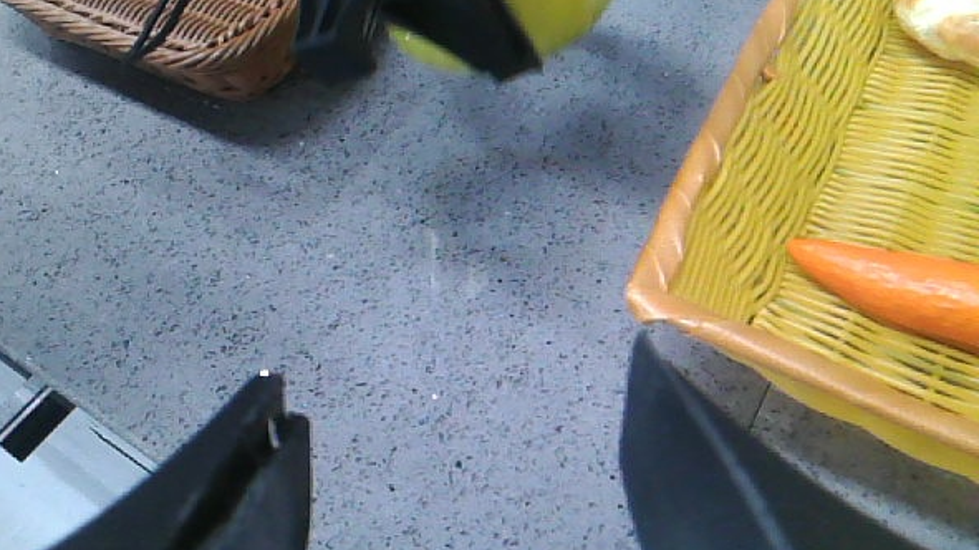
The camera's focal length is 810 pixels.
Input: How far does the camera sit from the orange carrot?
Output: 0.293 metres.
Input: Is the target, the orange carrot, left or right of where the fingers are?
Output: Right.
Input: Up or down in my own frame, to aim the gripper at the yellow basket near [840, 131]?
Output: Down.
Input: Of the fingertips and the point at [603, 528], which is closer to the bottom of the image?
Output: The point at [603, 528].
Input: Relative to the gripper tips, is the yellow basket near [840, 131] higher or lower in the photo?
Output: Higher.
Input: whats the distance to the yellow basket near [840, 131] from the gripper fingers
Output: 0.326 metres.
